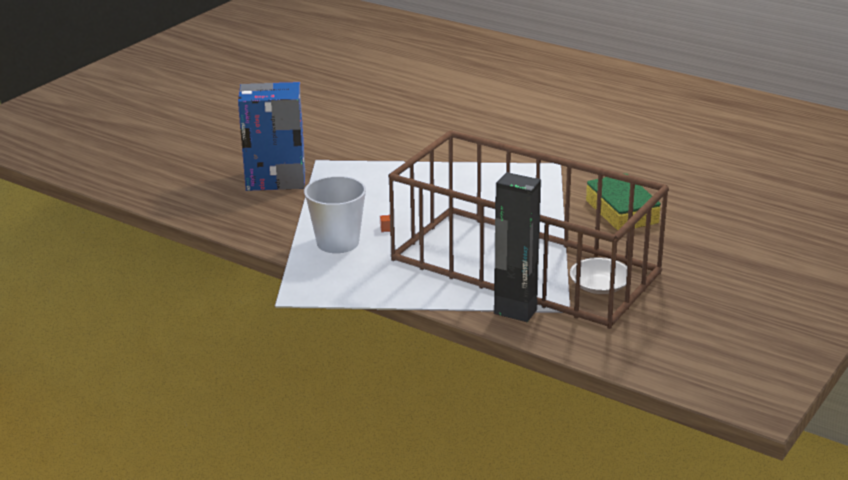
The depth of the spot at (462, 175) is 225 centimeters.
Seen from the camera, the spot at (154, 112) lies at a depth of 248 centimeters.
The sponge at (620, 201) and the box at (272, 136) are 55 centimeters apart.
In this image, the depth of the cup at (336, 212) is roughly 199 centimeters.
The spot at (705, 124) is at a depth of 241 centimeters.
